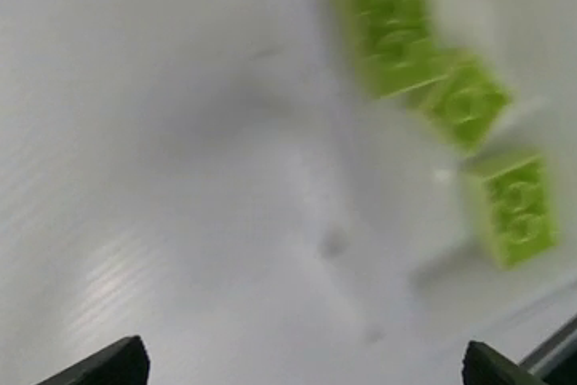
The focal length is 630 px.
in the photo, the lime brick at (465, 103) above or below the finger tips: above
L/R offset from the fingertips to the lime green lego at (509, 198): right 86 millimeters
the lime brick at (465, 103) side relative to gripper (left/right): right
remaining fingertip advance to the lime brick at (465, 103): 140 millimeters
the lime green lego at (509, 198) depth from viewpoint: 280 millimeters
